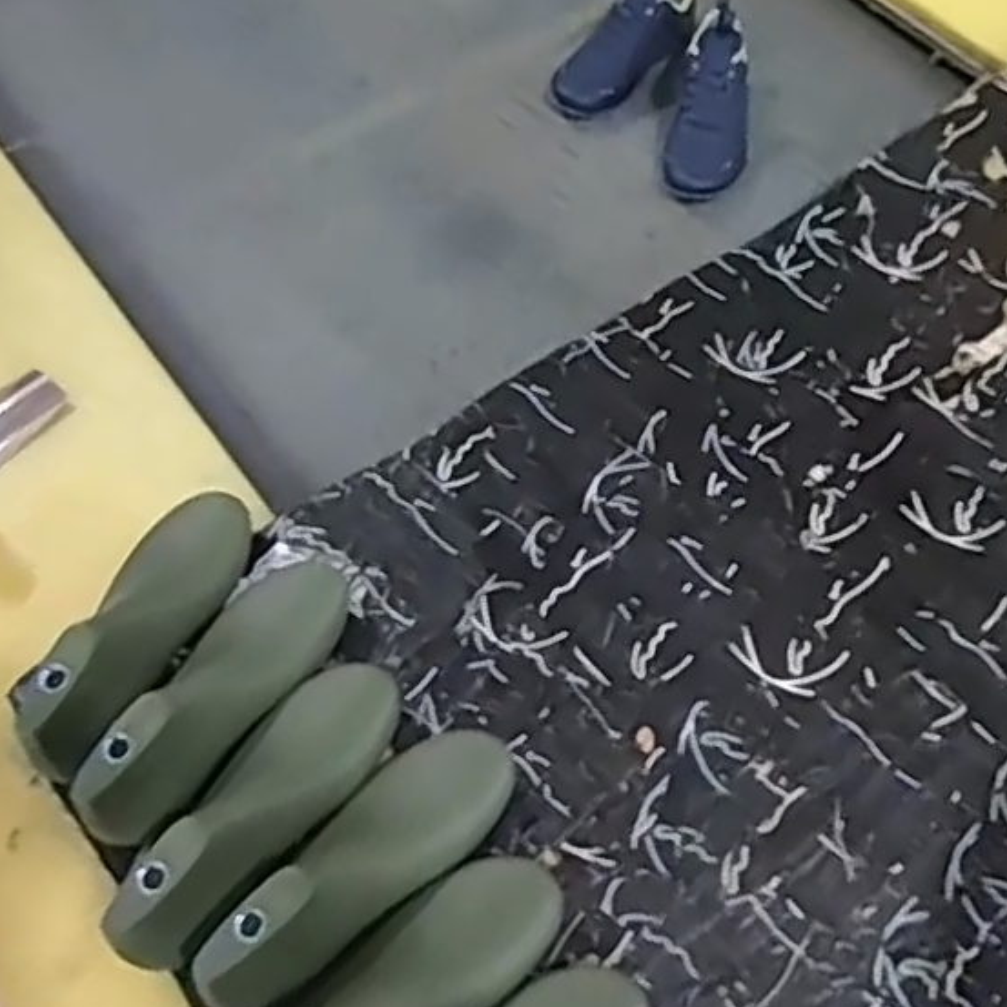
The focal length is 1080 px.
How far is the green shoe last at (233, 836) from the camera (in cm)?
58.6
